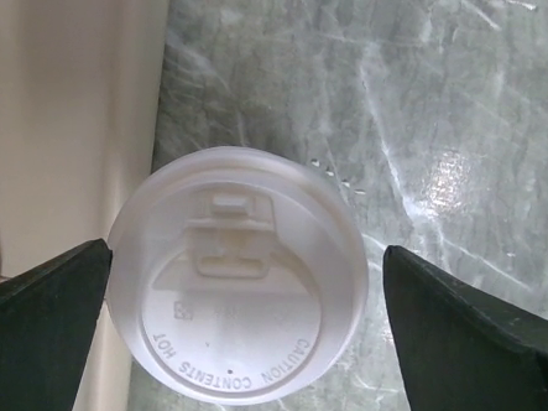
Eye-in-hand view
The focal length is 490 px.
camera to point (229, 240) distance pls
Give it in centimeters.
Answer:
14.9
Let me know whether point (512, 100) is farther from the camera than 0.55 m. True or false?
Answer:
False
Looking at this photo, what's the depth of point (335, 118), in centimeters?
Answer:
25.6
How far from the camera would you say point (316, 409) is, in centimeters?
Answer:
29.8
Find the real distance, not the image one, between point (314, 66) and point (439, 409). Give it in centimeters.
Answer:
18.8
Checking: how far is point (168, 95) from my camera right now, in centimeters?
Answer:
25.7
